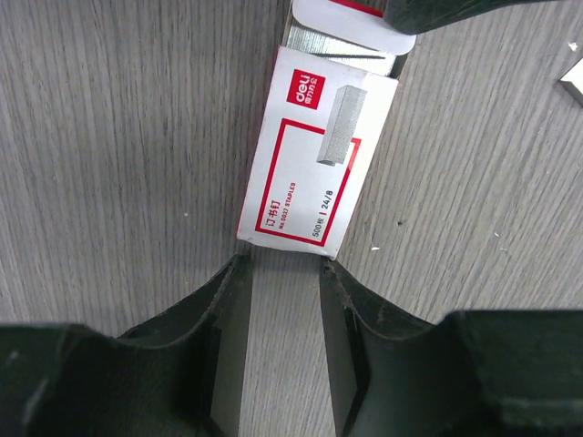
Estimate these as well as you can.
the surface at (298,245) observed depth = 13.3 cm
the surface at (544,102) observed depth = 12.3 cm
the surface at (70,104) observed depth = 12.3 cm
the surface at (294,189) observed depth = 12.4 cm
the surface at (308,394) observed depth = 18.9 cm
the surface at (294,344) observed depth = 17.3 cm
